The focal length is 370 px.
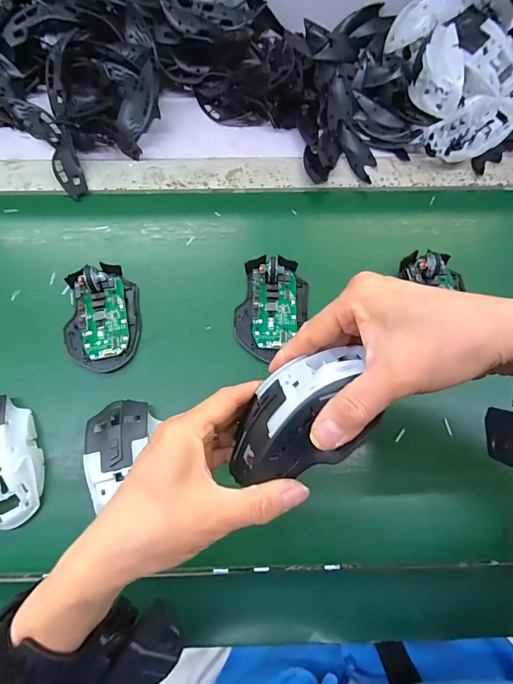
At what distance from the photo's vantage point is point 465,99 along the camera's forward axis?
46.8 centimetres

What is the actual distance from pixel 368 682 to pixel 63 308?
43.6 centimetres

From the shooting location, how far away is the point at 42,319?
385 mm

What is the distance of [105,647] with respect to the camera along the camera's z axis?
0.205 m

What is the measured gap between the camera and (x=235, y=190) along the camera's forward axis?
0.458 metres

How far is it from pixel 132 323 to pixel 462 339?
12.15 inches

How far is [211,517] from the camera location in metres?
0.189

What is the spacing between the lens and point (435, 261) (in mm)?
382

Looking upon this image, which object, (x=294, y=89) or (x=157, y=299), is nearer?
(x=157, y=299)

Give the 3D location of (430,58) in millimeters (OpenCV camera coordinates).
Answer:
(206, -335, 436)

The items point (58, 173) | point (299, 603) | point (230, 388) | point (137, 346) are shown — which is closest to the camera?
point (230, 388)

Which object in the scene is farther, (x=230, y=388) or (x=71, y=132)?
(x=71, y=132)

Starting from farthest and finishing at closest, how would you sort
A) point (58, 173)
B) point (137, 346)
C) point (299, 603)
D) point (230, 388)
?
1. point (58, 173)
2. point (137, 346)
3. point (299, 603)
4. point (230, 388)

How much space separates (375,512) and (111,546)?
0.245 meters

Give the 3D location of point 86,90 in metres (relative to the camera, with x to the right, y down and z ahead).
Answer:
(-0.217, -0.321, 0.471)

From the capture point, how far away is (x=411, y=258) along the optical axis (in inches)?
15.93

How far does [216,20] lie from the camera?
0.497 metres

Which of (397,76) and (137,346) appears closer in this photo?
(137,346)

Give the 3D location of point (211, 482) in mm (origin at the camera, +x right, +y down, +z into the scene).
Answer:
(-25, 76, 200)

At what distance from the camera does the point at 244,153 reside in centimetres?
47.5

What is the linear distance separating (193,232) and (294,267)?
0.125 m

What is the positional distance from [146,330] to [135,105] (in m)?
0.294

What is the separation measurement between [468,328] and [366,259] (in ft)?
0.893
